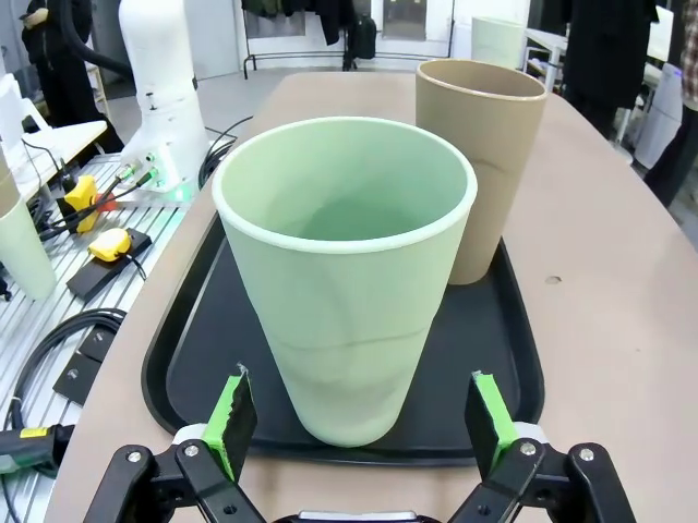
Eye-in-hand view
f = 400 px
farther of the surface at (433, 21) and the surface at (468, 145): the surface at (433, 21)
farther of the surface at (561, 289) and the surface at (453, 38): the surface at (453, 38)
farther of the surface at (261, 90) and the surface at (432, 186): the surface at (261, 90)
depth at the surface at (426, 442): 21.4 cm
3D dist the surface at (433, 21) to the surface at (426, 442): 402.7 cm
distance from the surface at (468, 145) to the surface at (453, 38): 384.5 cm
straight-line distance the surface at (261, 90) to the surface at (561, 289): 345.9 cm
